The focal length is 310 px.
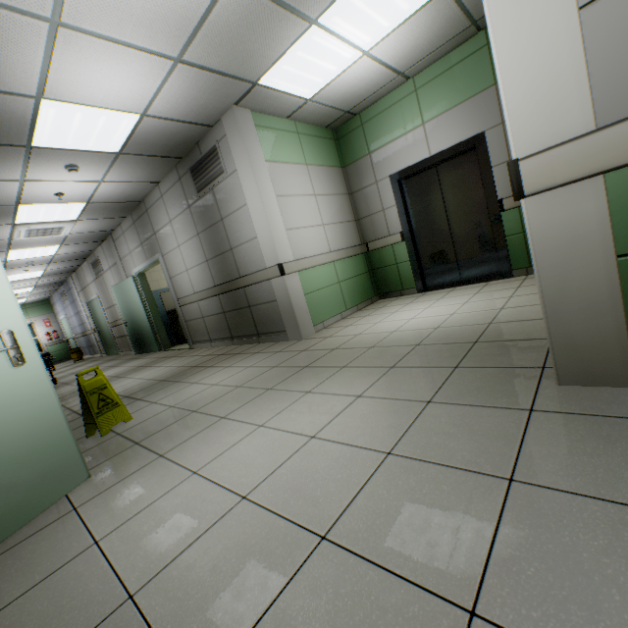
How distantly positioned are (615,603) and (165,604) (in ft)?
4.14

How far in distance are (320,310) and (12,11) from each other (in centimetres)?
413

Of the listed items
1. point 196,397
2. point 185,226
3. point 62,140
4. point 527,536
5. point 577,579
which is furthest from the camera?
point 185,226

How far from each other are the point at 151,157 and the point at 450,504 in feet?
18.8

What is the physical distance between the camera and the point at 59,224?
6.39 metres

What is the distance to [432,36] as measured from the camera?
3.93 meters

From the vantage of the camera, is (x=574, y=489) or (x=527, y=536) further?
(x=574, y=489)

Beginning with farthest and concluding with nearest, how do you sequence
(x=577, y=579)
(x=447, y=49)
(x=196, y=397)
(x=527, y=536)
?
(x=447, y=49), (x=196, y=397), (x=527, y=536), (x=577, y=579)

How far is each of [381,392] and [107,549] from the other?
1.64m

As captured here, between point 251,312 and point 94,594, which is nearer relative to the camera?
point 94,594

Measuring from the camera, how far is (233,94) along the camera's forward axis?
3926 mm

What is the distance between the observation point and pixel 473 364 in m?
2.16

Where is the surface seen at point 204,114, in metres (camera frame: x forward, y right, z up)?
(4.16, -1.45, 2.65)

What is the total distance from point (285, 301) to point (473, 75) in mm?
4056

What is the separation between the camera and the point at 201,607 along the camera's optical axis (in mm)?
995

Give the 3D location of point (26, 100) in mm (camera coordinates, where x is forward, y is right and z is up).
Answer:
(3084, -2829, 2096)

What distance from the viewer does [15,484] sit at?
1.71 meters

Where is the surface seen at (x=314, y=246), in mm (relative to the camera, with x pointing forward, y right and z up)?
(5051, 8, 1081)

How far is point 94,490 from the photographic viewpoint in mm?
1945

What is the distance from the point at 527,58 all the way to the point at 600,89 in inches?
12.5

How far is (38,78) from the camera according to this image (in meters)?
2.88

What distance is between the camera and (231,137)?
4.34 metres

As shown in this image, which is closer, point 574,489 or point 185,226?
point 574,489
